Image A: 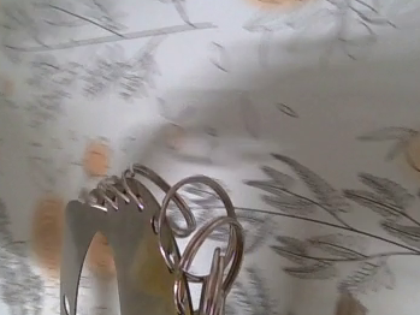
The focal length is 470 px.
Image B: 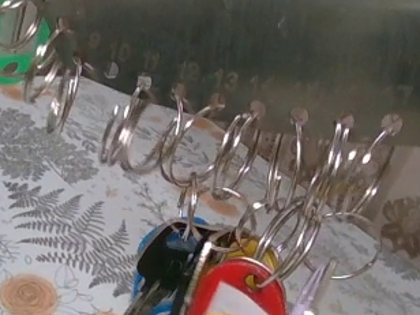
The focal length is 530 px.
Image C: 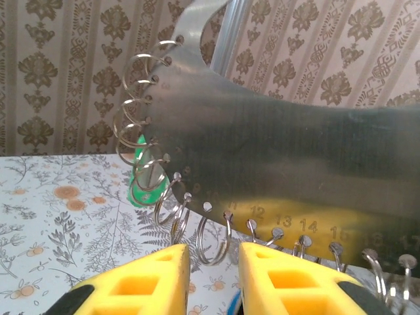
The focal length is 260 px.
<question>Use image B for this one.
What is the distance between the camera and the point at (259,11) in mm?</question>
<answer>It's about 113 mm away.</answer>
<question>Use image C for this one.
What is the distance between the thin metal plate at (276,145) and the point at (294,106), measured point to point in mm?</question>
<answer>About 15 mm.</answer>
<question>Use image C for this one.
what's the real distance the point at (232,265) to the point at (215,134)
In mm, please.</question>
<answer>Just about 346 mm.</answer>
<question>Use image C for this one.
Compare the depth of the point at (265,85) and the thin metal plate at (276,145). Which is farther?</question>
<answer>The point at (265,85) is the more distant one.</answer>
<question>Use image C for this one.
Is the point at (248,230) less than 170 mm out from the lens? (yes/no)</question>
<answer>Yes.</answer>
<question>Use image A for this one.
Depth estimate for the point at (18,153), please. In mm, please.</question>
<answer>Approximately 252 mm.</answer>
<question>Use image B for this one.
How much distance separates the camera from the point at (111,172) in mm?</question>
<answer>About 536 mm from the camera.</answer>
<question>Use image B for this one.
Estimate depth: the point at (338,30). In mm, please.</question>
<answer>109 mm, roughly.</answer>
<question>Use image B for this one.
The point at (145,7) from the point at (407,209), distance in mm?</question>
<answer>Close to 548 mm.</answer>
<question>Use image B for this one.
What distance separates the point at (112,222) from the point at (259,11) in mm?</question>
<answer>Roughly 375 mm.</answer>
